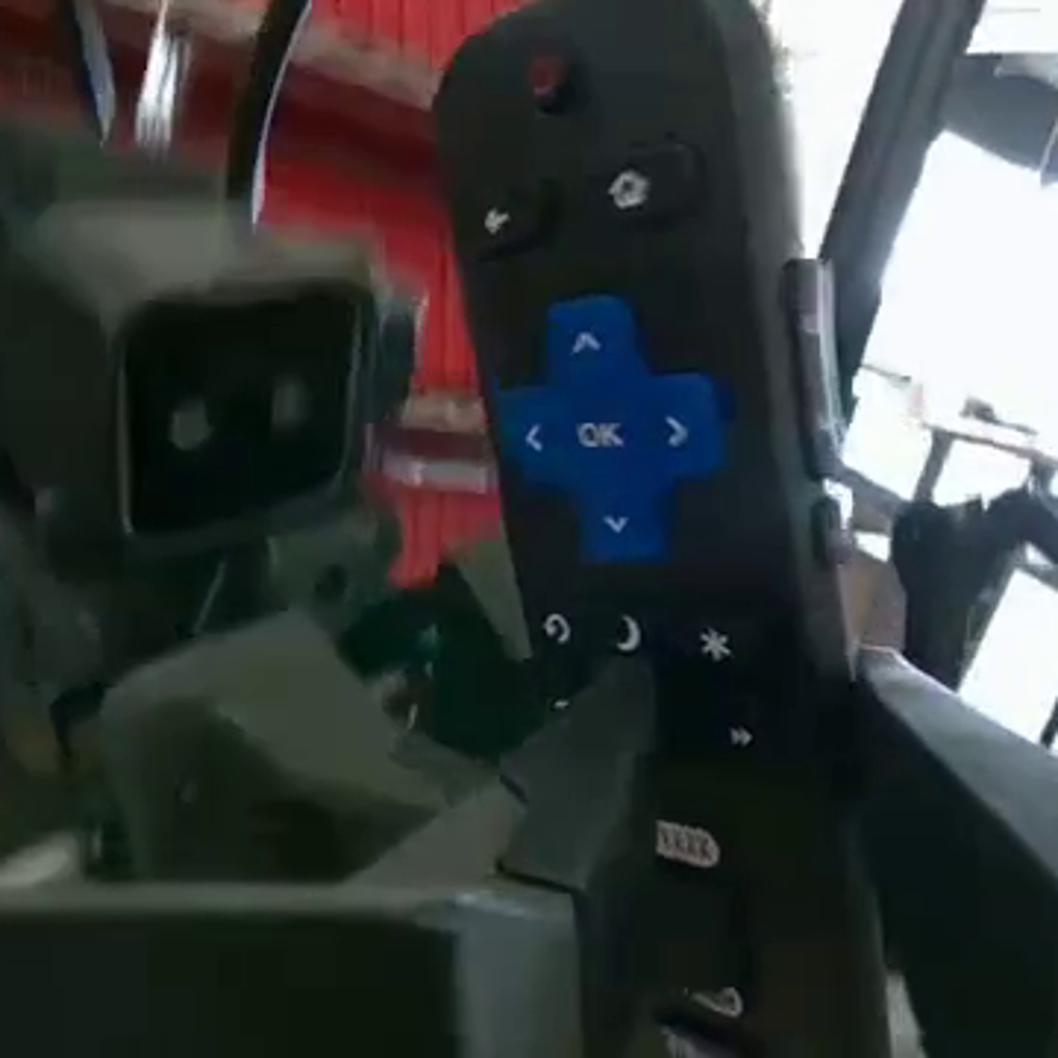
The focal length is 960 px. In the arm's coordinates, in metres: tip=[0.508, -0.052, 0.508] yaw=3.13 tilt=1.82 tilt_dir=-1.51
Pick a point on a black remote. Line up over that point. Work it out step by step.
Black remote: pixel (642, 283)
Spot straight below the gripper: (693, 937)
Offset right in the picture ≈ -0.024 m
Offset up in the picture ≈ -0.013 m (measured in the arm's xy plane; from this camera angle, the point appears above the landing spot)
Picture right, in the arm's axes = (cos(yaw), sin(yaw)) = (cos(3.13), sin(3.13)) = (-1.000, 0.012)
Picture up, in the arm's axes = (-sin(yaw), cos(yaw)) = (-0.012, -1.000)
Move = offset right · picture right + offset up · picture up = -0.024 · (-1.000, 0.012) + (-0.013) · (-0.012, -1.000) = (0.024, 0.013) m
Goal = tip + move = (0.508, -0.052) + (0.024, 0.013) = (0.532, -0.039) m
Length of the move = √(0.024² + 0.013²) = 0.027 m
Lined up already (within 0.02 m)? 0.027 ≥ 0.02, so no
